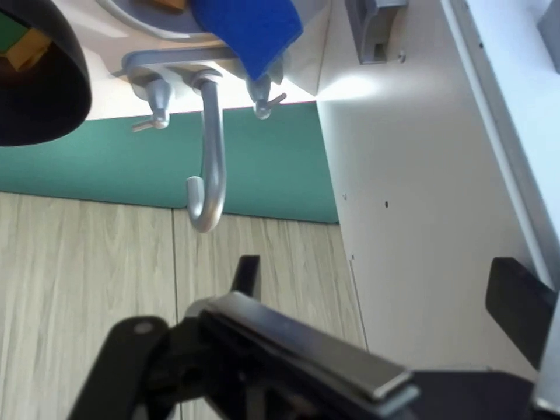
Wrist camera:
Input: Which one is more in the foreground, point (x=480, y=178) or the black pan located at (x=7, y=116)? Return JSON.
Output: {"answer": "point (x=480, y=178)"}
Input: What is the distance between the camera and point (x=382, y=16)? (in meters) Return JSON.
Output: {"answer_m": 0.236}
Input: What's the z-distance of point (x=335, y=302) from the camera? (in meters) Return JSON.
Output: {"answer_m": 1.894}
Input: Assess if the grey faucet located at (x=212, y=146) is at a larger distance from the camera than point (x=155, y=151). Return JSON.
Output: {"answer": false}
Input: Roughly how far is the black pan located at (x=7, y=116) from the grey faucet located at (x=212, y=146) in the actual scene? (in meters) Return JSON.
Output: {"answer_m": 0.169}
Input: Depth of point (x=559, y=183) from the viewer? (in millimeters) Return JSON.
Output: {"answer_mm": 154}
